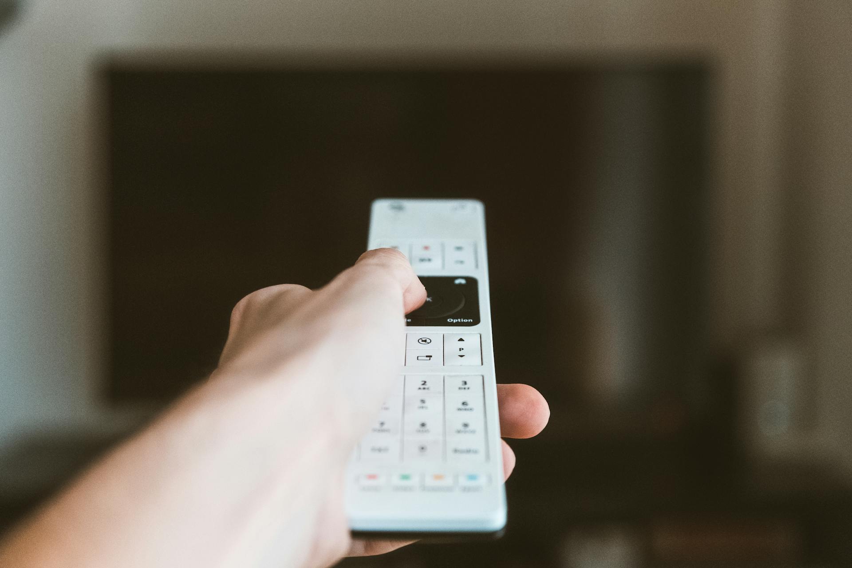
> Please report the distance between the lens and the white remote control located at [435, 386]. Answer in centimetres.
31.9 cm, roughly.
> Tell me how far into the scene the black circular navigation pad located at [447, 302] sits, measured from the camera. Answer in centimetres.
About 35.0 cm from the camera.
